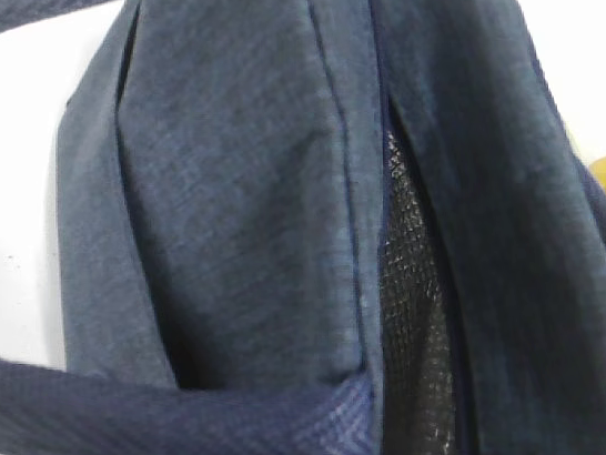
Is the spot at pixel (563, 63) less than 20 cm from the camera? Nope
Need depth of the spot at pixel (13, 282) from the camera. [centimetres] 27.1 cm
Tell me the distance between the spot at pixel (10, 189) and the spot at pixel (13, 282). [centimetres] 4.7 cm
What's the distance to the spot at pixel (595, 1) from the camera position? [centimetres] 44.5 cm
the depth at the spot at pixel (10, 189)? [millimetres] 277 mm
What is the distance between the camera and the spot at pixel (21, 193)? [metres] 0.278 m
